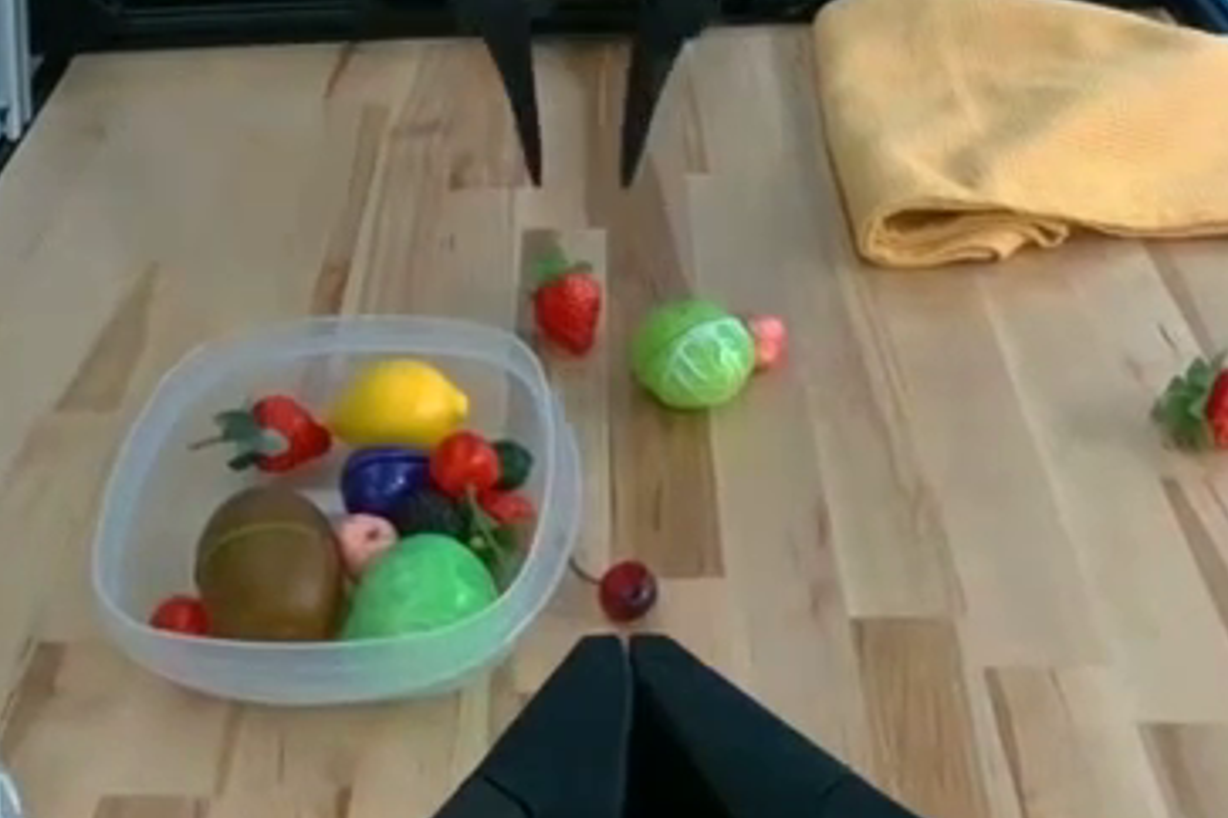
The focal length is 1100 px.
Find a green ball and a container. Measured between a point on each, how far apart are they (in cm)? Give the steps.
Green ball: at (695, 359), depth ~ 45.2 cm
Container: at (167, 488), depth ~ 46.3 cm
Offset across the image ~ 22.7 cm
Depth offset = 46.3 - 45.2 = 1.1 cm
Distance = sqrt(offset across the image**2 + depth offset**2) = sqrt(22.7**2 + 1.1**2) = 22.7 cm
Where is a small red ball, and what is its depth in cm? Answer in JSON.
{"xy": [627, 579], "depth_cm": 40.4}
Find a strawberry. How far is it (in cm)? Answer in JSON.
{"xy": [1212, 403], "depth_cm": 43.4}
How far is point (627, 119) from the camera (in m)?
0.47
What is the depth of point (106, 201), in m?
0.61
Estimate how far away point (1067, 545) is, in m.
0.42
